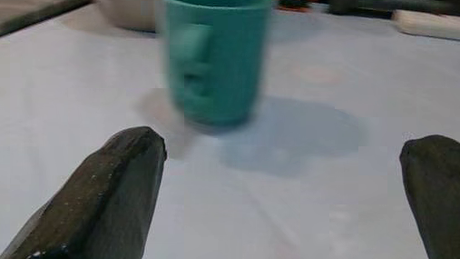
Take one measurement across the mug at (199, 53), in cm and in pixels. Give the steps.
Real size ≈ 6.9 cm
Edge pixels: (164, 48), (262, 62)
Size in pixels = √((262 − 164)² + (62 − 48)²) = 99 px
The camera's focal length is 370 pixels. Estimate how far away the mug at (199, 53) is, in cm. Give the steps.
Depth = focal length × real size / size in pixels = 370 × 6.9 / 99 = 25.8 cm
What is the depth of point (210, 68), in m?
0.24
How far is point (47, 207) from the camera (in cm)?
6.4
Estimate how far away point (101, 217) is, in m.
0.06
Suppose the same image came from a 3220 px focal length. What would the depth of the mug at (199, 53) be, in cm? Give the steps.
Depth = focal length × real size / size in pixels = 3220 × 6.9 / 99 = 224.4 cm
